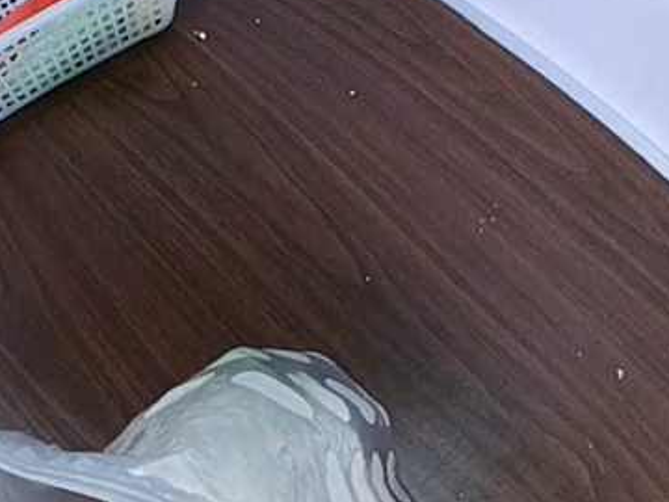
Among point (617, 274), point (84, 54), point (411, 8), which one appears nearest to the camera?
point (617, 274)

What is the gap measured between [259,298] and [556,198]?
22.6cm

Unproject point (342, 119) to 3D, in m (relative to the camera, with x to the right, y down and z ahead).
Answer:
(0.007, -0.098, 0.466)

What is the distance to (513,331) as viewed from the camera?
398 mm

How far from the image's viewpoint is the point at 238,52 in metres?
0.49

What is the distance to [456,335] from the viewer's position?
0.40 m

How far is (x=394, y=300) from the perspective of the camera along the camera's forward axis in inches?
15.93

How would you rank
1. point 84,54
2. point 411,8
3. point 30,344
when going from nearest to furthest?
point 30,344, point 84,54, point 411,8

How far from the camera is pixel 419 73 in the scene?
489mm

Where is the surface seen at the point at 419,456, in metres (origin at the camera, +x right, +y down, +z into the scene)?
(0.052, 0.121, 0.362)

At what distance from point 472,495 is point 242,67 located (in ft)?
1.17

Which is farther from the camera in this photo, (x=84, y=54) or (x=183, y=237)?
(x=84, y=54)

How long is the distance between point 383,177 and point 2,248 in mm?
279

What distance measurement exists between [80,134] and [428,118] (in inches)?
10.45

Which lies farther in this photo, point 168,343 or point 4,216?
point 4,216

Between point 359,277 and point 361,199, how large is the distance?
0.192 ft

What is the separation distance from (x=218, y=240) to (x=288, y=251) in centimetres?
4.8

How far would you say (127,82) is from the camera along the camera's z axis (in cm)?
47.9

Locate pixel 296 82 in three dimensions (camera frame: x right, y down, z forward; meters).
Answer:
(-0.028, -0.131, 0.480)

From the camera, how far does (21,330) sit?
1.269ft

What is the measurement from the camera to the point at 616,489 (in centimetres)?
35.5

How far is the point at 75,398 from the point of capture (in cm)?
36.8

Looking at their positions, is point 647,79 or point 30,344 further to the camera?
point 647,79
